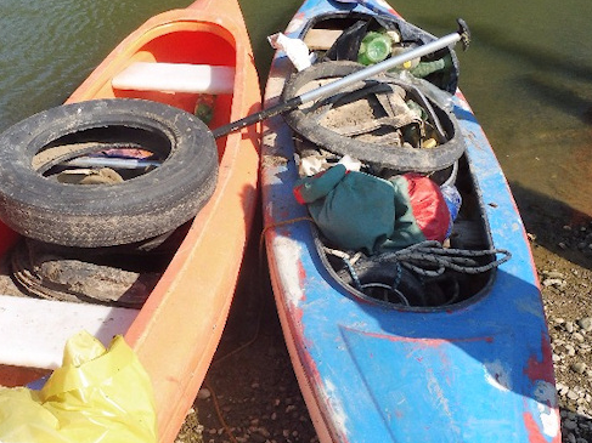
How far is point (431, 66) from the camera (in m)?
5.168
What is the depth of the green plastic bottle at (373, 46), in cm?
507.8
